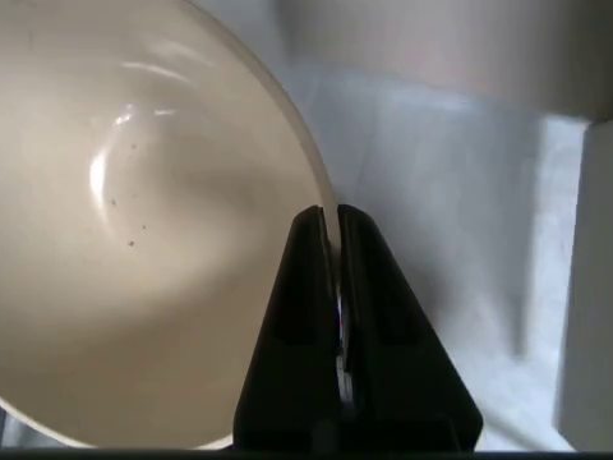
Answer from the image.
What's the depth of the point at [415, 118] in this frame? Maybe 0.547 m.
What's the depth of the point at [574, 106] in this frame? Maybe 0.492 m.
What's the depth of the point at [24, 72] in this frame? Maybe 0.156 m.
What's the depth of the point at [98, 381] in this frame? Maybe 0.165 m.
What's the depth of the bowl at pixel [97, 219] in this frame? Maybe 0.183 m.
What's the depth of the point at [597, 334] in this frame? Maybe 0.483 m.
